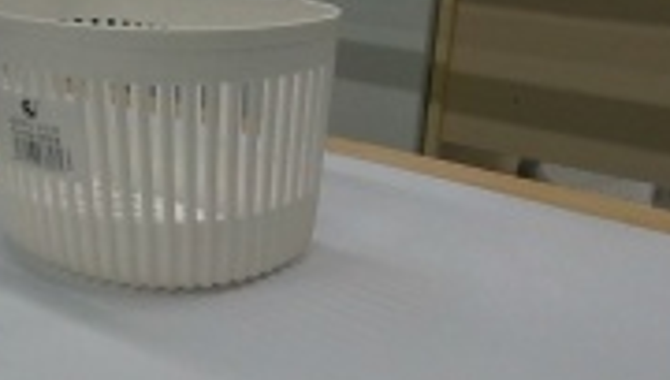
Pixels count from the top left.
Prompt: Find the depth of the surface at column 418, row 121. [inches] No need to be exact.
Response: approx. 62 in

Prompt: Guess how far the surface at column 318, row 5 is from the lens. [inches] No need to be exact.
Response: approx. 14 in

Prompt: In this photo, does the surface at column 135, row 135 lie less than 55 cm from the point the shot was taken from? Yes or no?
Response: yes

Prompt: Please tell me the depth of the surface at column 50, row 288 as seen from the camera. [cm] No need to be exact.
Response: approx. 31 cm

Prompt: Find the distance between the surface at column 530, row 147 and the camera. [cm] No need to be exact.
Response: approx. 153 cm

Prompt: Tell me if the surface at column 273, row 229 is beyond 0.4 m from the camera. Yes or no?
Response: no

